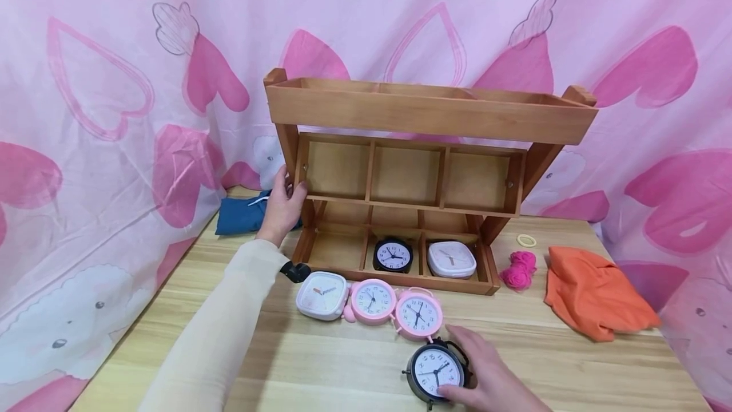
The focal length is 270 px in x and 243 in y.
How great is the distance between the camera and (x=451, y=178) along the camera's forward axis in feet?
1.672

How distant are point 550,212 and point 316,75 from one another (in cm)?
67.9

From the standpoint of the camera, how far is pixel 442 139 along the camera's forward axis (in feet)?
1.948

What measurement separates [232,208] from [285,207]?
26.9cm

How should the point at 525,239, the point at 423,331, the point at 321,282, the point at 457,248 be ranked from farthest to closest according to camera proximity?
1. the point at 525,239
2. the point at 457,248
3. the point at 321,282
4. the point at 423,331

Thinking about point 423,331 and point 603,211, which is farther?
point 603,211

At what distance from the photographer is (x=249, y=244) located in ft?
1.275

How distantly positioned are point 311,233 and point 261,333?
0.781 feet

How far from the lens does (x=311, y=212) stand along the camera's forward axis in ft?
2.027

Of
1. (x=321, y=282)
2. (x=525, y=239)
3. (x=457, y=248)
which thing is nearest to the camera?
(x=321, y=282)

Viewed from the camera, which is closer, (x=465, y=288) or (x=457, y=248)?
(x=465, y=288)

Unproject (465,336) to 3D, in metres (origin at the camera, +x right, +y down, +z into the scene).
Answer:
(0.157, 0.228, 0.416)

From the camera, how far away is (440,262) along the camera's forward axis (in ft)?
1.860

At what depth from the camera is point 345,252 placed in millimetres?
616

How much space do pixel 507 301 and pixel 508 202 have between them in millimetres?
245

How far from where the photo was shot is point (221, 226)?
0.621 m

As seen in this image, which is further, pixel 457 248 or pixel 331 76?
pixel 457 248

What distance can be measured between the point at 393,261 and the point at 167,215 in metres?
0.476

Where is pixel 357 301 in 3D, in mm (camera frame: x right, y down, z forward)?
(-15, 205, 513)

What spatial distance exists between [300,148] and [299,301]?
320 mm

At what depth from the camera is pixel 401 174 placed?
0.511m

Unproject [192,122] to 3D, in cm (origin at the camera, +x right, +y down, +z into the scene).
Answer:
(-35.2, -18.8, 54.5)

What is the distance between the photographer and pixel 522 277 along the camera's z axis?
552mm
